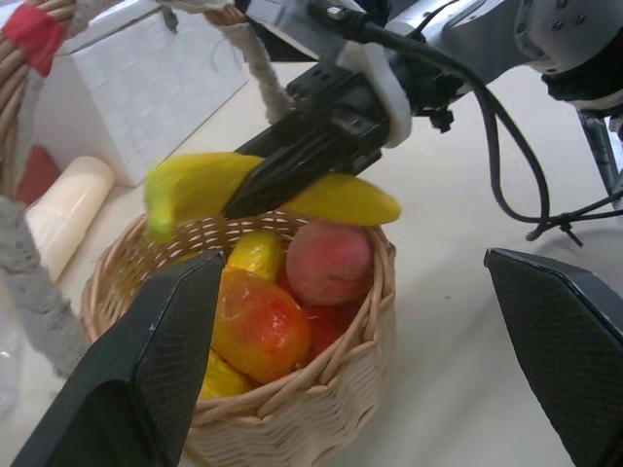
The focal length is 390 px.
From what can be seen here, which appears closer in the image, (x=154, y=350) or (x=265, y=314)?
(x=154, y=350)

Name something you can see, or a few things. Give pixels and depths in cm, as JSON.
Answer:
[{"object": "mango", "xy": [260, 321], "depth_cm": 21.8}, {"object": "peach", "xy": [329, 262], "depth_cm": 23.3}]

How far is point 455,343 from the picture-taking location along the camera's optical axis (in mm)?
287

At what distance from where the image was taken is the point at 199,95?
0.60m

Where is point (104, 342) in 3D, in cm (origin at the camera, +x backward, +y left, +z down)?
(-6.2, 3.3, 1.7)

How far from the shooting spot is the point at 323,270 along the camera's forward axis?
235 mm

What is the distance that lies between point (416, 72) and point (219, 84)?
0.52 meters

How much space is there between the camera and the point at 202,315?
0.09 m

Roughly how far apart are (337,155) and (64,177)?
0.44 meters

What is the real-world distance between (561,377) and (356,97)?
15.3cm

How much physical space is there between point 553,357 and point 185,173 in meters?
0.15

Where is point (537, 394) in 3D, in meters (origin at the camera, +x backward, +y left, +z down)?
(-0.081, -0.049, 0.034)

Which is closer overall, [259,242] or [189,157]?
[189,157]

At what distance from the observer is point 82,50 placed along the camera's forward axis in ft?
1.40

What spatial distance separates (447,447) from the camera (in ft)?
0.78

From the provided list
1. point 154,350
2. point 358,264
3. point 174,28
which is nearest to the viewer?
point 154,350

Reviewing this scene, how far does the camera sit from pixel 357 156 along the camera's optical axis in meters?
0.19

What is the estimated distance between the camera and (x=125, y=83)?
481mm
